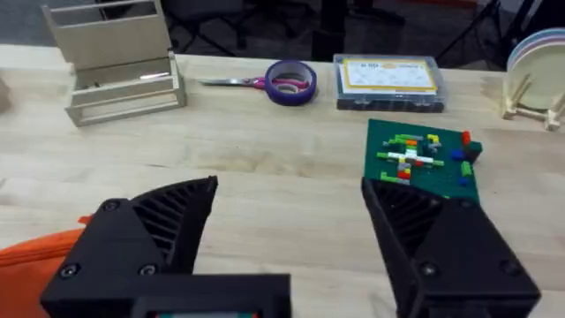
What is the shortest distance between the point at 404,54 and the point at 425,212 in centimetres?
246.6

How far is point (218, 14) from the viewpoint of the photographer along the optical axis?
6.146 feet

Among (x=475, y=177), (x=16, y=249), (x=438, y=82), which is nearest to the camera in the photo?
(x=16, y=249)

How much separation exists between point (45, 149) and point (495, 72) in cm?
84.5

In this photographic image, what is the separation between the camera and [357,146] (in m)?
0.524

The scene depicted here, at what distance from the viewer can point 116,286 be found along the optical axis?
102 mm

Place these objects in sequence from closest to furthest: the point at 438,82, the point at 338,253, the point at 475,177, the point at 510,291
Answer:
the point at 510,291 → the point at 338,253 → the point at 475,177 → the point at 438,82

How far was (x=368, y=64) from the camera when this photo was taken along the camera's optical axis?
2.016 feet

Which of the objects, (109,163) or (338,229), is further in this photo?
(109,163)

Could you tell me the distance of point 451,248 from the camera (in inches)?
4.55

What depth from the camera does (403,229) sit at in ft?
0.435

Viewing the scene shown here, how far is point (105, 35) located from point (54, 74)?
19.1 cm

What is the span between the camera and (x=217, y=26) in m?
2.722

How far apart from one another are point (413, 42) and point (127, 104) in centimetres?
239.8

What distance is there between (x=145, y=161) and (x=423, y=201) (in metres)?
0.455

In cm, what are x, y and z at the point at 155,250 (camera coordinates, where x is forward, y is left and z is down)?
(11.7, 4.7, 3.5)

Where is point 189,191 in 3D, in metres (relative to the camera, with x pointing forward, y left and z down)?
(0.163, 0.049, 0.019)

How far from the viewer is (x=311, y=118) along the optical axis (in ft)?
1.865

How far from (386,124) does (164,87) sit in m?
0.398

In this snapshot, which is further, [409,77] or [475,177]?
[409,77]

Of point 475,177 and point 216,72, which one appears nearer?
point 475,177

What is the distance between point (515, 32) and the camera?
82.50 inches

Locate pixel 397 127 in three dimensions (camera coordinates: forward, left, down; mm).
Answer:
(549, -189, -45)
